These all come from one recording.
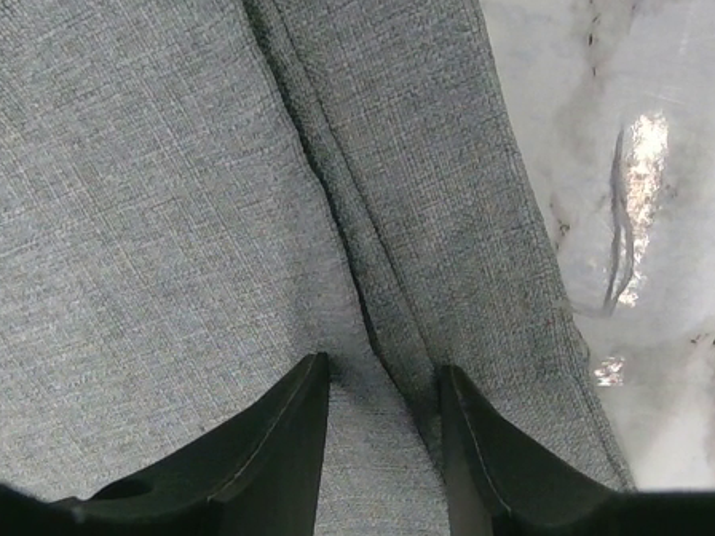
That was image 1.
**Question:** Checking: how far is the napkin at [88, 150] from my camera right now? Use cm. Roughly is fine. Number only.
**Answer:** 14

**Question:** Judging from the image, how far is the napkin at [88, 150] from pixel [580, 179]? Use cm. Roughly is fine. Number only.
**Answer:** 11

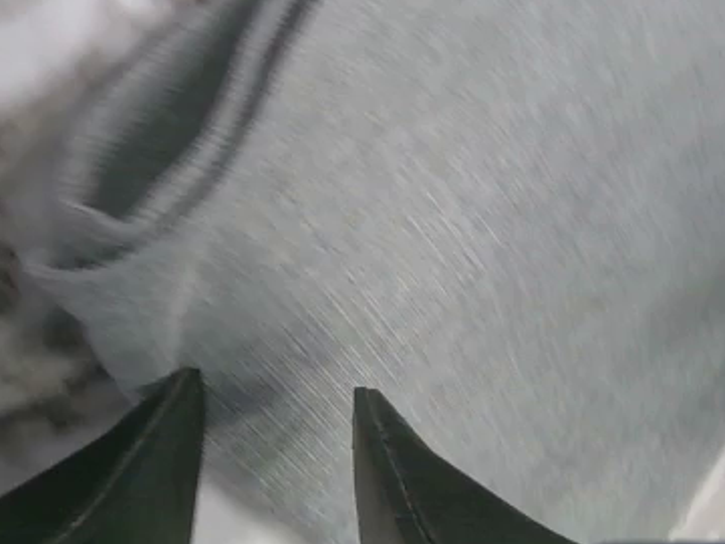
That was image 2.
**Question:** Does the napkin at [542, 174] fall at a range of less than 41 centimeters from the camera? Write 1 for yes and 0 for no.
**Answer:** 1

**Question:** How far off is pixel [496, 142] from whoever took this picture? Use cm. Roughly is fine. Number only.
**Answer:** 19

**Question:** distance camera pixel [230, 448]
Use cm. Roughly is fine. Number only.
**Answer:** 16

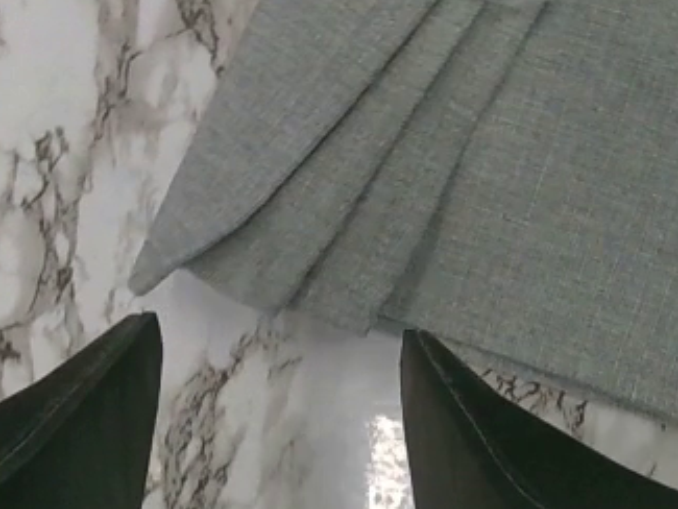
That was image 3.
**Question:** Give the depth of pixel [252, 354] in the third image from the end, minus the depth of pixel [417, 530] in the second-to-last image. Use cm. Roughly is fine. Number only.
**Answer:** 8

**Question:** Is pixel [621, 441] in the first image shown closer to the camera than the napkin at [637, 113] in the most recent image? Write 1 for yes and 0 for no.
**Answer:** 1

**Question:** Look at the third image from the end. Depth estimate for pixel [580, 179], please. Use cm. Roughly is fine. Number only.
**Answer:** 13

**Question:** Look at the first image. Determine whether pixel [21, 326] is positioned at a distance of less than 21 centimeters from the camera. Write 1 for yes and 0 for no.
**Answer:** 1

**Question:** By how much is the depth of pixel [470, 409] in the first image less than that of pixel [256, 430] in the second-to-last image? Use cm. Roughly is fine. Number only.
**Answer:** 6

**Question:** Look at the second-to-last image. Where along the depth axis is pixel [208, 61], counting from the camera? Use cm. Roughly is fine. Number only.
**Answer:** 14

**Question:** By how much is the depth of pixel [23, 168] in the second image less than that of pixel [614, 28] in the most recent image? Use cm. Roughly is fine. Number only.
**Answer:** 10

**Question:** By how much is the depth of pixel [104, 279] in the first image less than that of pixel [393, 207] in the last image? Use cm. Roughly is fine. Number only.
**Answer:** 7

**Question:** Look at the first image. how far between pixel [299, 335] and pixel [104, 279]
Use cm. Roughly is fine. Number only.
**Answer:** 5

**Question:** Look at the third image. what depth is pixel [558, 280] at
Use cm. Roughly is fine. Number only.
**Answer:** 23

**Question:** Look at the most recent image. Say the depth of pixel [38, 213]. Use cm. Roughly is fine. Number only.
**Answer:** 26

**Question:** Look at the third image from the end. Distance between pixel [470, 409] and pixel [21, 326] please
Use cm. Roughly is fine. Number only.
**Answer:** 12

